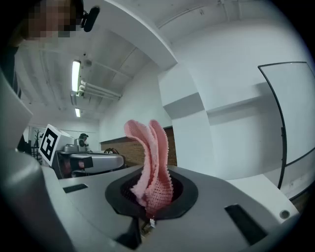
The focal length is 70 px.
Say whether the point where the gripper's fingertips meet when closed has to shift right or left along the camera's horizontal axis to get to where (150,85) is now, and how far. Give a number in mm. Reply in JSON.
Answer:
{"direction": "left", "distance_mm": 121}

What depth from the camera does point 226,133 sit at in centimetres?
64.7

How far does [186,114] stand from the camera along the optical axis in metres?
0.791

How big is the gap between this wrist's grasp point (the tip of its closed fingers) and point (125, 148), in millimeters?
2140

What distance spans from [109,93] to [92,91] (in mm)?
531

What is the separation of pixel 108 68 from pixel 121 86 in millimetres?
801

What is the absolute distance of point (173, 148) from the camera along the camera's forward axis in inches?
41.96

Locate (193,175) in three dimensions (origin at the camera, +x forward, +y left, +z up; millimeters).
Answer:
(72, -42, -57)

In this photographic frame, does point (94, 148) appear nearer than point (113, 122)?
No

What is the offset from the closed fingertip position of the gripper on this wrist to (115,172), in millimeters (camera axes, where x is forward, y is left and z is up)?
(-36, 41, -1)

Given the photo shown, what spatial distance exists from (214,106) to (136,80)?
1.785 m

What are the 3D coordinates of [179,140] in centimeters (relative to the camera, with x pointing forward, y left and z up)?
(82.0, -25.6, -16.2)

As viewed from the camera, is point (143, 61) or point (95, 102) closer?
point (143, 61)

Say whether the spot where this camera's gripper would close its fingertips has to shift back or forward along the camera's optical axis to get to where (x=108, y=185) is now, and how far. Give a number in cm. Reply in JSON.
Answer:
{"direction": "back", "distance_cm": 6.1}

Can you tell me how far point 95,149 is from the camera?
4063 millimetres

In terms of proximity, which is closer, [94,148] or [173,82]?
[173,82]

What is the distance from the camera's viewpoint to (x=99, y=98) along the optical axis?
2.486 meters

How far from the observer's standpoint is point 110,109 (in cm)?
275.0

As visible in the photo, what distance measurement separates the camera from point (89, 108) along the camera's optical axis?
2892mm

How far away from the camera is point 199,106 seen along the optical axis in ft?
2.189

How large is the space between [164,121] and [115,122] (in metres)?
1.872

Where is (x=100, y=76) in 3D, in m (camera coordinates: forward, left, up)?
(1.561, 1.607, 1.397)

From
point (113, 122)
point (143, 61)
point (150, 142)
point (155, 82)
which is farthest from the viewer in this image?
point (113, 122)

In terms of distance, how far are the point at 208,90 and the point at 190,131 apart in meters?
0.492

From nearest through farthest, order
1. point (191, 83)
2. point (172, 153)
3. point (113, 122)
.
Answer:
1. point (191, 83)
2. point (172, 153)
3. point (113, 122)

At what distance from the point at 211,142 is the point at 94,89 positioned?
8.914 feet

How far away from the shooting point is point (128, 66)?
1512 millimetres
